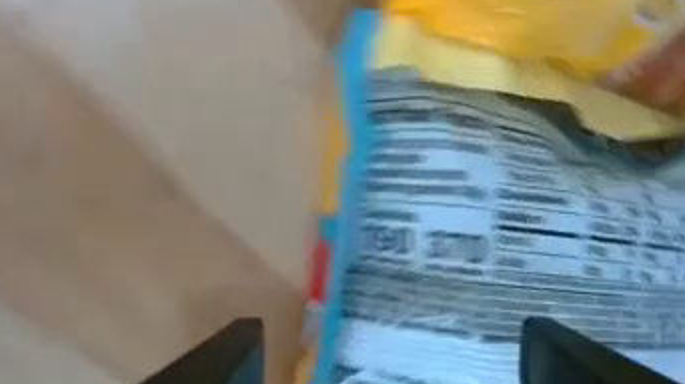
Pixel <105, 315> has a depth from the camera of 0.14 m.
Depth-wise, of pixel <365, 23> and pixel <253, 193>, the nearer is pixel <365, 23>.
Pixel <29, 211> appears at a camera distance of 0.13 m.
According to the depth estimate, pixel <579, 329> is 0.13 m from the camera.
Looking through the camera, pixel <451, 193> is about 0.12 m away.
